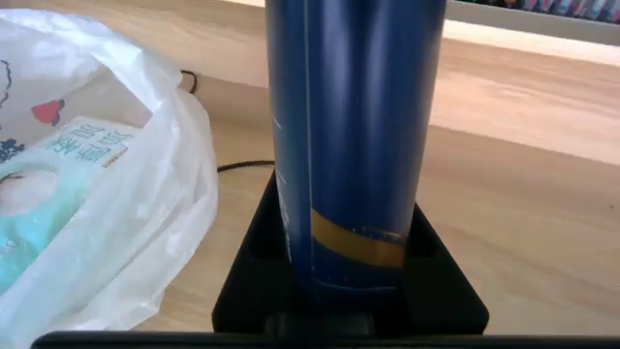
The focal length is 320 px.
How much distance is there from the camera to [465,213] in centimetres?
36.8

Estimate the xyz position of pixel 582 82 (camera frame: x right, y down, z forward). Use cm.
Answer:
(34.5, -11.6, 40.3)

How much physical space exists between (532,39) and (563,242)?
0.219 m

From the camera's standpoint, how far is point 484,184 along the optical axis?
40.5cm

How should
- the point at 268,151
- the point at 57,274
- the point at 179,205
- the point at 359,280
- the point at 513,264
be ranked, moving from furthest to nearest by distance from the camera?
1. the point at 268,151
2. the point at 513,264
3. the point at 179,205
4. the point at 57,274
5. the point at 359,280

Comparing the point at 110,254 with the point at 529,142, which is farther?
the point at 529,142

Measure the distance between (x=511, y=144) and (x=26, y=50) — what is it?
0.571 m

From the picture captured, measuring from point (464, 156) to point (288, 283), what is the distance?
1.432ft

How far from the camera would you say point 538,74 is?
1.351ft

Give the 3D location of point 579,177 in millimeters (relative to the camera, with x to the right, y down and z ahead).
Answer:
(360, 5, 424)

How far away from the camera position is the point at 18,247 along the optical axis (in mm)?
229

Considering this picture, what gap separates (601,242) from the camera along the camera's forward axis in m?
0.345

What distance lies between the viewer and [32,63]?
0.883 ft

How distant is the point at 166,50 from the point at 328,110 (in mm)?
615

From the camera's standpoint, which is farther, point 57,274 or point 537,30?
point 537,30

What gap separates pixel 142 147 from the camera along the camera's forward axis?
221 millimetres

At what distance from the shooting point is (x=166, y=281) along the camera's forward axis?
23.6 cm

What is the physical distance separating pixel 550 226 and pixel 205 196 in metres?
0.372

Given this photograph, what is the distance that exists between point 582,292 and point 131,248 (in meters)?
0.392

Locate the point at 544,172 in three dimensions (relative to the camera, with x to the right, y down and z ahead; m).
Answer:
(0.316, -0.003, 0.427)

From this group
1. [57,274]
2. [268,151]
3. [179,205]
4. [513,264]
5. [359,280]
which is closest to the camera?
[359,280]

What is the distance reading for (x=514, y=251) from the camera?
1.080 ft
